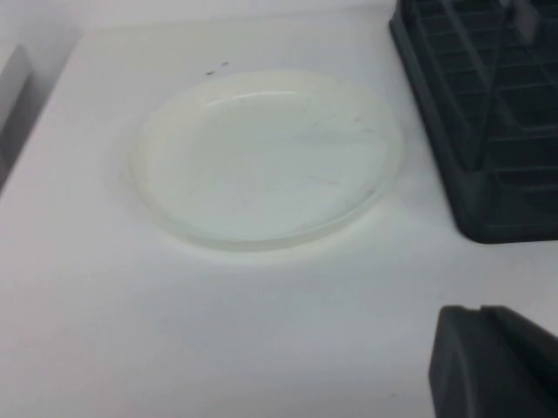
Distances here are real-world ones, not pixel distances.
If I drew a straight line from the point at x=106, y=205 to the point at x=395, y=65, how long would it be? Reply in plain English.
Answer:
The Euclidean distance from the point at x=106, y=205 to the point at x=395, y=65 measures 27.4 centimetres.
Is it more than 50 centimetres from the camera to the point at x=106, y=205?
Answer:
No.
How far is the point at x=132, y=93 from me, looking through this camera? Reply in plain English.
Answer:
The depth at the point at x=132, y=93 is 45.6 centimetres.
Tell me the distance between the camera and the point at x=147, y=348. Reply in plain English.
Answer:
The distance from the camera to the point at x=147, y=348 is 27.6 centimetres.
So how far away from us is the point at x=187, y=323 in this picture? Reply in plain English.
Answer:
The z-distance from the camera to the point at x=187, y=323 is 28.5 centimetres.
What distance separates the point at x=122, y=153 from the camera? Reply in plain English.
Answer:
The point at x=122, y=153 lies at roughly 39.7 centimetres from the camera.
